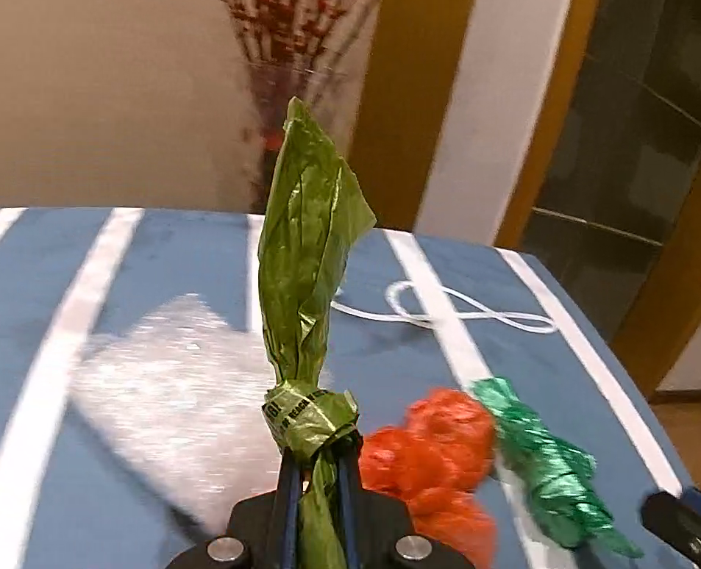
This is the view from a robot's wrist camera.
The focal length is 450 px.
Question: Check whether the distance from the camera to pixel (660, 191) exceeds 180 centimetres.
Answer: No.

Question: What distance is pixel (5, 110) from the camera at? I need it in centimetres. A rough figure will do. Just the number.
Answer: 63

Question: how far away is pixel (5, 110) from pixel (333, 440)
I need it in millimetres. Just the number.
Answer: 915

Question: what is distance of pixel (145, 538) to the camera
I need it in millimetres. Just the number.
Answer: 153

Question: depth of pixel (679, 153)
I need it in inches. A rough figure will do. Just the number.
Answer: 49

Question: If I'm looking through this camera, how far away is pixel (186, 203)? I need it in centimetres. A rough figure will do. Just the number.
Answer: 83

